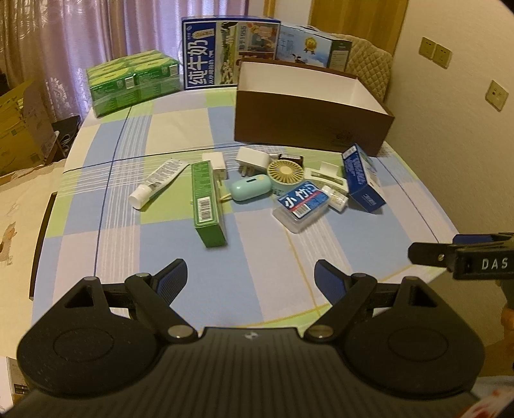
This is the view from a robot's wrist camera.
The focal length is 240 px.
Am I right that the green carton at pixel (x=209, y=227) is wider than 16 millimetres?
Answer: Yes.
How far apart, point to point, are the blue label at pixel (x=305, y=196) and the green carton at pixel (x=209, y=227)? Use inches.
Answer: 6.4 inches.
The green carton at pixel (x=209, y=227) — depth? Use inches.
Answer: 11.4 inches.
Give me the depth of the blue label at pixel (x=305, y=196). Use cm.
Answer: 36.7 centimetres.
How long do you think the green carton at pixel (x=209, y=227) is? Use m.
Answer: 0.128 metres.
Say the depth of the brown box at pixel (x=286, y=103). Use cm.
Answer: 42.3 centimetres.
